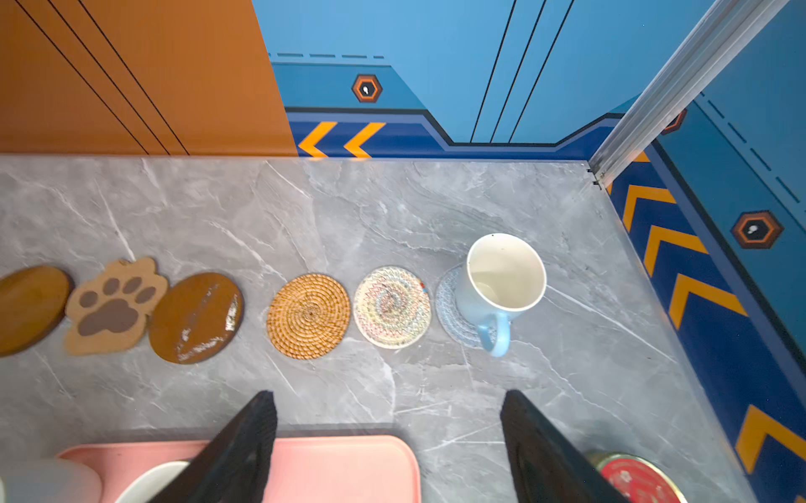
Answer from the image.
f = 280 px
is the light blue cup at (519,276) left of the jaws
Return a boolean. False
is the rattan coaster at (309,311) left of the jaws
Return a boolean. True
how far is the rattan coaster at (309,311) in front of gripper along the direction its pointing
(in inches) Roughly 9.3 in.
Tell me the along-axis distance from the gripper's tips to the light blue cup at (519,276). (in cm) Roughly 22.1 cm.
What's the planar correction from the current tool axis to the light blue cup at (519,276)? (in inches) Right: 6.0 in, then down: 3.8 in.
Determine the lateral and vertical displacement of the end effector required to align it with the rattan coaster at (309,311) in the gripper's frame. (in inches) Left: 4.2 in, then down: 6.1 in.
